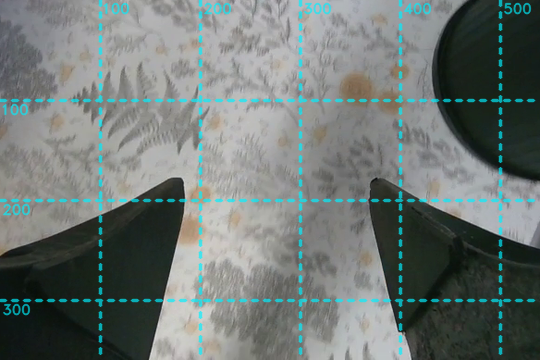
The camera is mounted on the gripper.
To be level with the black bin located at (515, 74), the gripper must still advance 157 mm.
